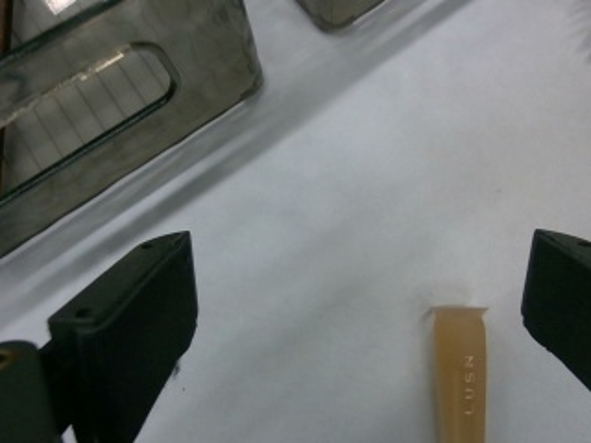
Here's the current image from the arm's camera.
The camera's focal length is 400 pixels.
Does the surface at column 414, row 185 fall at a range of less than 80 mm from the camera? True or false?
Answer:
False
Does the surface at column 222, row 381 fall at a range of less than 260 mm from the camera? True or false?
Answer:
True
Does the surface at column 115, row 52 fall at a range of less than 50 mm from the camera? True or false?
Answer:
False
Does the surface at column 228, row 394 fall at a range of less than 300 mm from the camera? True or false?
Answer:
True
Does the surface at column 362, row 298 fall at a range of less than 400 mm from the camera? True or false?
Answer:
True
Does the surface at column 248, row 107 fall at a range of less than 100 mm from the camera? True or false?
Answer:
False
